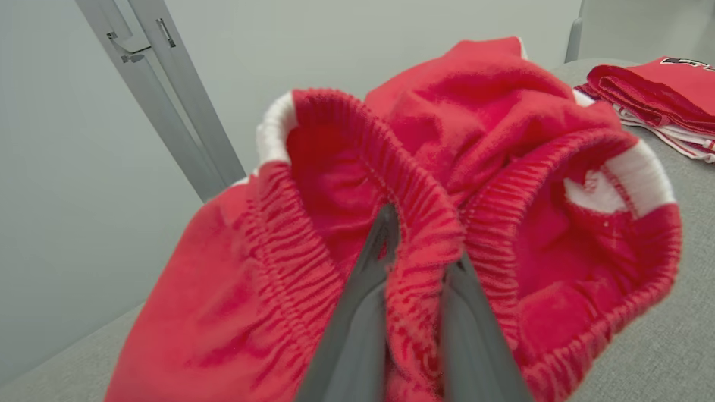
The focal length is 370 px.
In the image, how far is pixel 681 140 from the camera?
33.0 cm

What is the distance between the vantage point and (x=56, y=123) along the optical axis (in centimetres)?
46.0

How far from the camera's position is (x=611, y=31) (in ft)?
4.736

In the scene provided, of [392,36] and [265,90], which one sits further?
[392,36]

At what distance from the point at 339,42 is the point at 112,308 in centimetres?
56.0

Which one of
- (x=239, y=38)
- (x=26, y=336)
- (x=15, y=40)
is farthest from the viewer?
(x=26, y=336)

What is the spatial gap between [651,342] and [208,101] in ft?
1.845

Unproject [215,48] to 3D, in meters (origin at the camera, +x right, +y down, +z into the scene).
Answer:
(-0.188, -0.204, 0.509)

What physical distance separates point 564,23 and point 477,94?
40.81 inches

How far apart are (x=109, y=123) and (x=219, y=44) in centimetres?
17.0

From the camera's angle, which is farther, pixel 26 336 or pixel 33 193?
pixel 26 336

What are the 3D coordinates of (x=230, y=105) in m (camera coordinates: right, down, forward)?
(-0.183, -0.141, 0.560)

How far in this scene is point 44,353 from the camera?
1.956ft

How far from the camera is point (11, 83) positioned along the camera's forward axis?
0.419 m

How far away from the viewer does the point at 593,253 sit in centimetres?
11.5

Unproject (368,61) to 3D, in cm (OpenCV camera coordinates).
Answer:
(1.9, -24.7, 64.4)

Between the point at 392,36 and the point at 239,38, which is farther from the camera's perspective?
the point at 392,36

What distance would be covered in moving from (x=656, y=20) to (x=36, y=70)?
2.101 m

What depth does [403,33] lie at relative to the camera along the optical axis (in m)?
0.653

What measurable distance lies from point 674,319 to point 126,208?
2.096ft

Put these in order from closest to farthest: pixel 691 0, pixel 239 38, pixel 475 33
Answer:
pixel 239 38
pixel 475 33
pixel 691 0

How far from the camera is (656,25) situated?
56.28 inches

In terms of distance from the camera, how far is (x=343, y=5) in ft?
1.863
